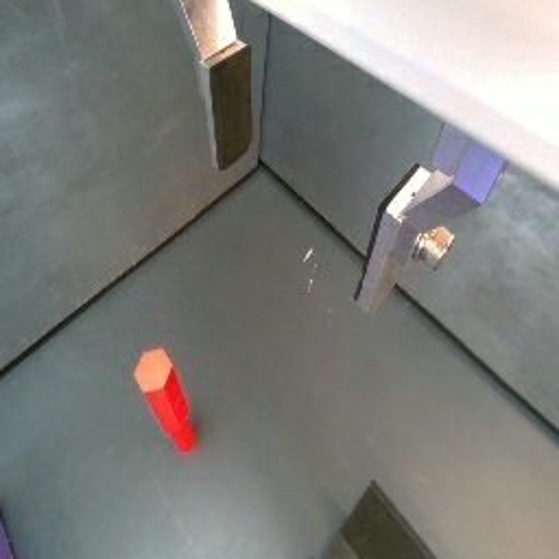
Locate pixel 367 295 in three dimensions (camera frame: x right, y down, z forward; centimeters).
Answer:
(3.6, 0.4, 12.9)

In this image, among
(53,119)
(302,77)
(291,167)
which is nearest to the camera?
(53,119)

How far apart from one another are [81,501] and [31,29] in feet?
1.008

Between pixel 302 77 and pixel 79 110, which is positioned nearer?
pixel 79 110

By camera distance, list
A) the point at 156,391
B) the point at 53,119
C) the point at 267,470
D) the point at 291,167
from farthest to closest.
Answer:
the point at 291,167 → the point at 53,119 → the point at 267,470 → the point at 156,391

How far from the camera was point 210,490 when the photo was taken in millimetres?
265

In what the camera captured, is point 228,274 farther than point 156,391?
Yes

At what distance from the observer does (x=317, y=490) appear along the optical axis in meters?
0.265

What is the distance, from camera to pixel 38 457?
10.80 inches

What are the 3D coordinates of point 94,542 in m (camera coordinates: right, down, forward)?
(-0.130, 0.143, 0.247)

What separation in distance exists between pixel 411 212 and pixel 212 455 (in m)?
0.231

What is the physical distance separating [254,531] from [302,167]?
0.955 feet

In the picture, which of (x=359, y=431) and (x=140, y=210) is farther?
(x=140, y=210)

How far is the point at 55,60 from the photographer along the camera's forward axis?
12.36 inches

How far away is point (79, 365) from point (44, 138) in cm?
16.0

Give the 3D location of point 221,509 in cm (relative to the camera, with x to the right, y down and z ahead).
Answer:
(-3.9, 13.0, 25.8)

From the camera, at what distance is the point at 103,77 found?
0.335 meters

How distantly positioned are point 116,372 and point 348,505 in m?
0.216

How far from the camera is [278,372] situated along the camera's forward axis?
311 mm

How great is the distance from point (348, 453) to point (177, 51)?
35.1 cm

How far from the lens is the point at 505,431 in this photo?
28.7cm

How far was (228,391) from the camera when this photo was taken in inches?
11.89

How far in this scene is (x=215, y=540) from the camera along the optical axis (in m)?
0.249
